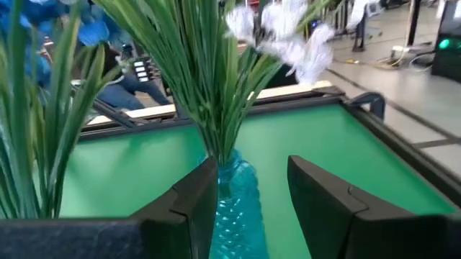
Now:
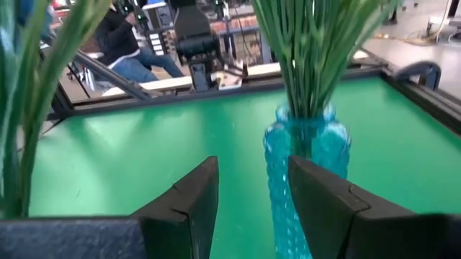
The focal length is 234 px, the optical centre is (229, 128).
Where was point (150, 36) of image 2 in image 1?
[135, 63]
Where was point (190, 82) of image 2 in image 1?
[174, 110]
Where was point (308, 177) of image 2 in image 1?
on the gripper
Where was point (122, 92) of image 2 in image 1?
[110, 120]
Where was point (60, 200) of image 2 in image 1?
hidden
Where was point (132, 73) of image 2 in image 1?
[116, 99]
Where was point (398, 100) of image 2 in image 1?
[353, 124]
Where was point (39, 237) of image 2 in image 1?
on the gripper
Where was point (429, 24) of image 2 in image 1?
[392, 51]
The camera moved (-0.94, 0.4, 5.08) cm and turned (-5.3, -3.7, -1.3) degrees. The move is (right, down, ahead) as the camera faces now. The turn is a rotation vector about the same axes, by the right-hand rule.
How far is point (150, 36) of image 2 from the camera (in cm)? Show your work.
Match in image 1: (135, 63)
Lens distortion: small
Without the rotation = (135, 63) rotated by (5.3, 3.7, 1.3) degrees = (151, 39)
Parallax in y = 39 - 36 = 3 px, too small to triangulate
Depth: about 179.0 cm
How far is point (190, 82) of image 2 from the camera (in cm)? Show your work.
Match in image 1: (174, 110)
Lens distortion: small
Without the rotation = (174, 110) rotated by (5.3, 3.7, 1.3) degrees = (190, 87)
Parallax in y = 87 - 82 = 5 px, too small to triangulate
Depth: about 59.8 cm
